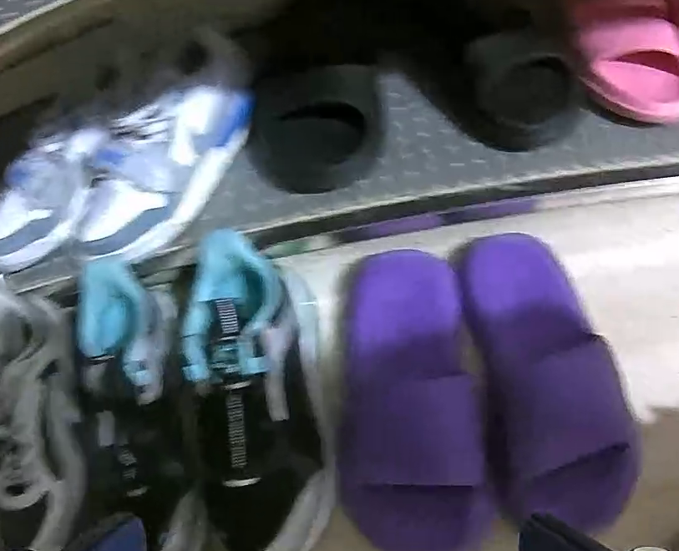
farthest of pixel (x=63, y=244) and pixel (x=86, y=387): Pixel (x=63, y=244)
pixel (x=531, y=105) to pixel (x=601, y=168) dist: 0.078 m
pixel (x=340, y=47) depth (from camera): 0.511 m
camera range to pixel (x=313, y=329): 0.495 m
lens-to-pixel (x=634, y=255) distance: 0.488 m
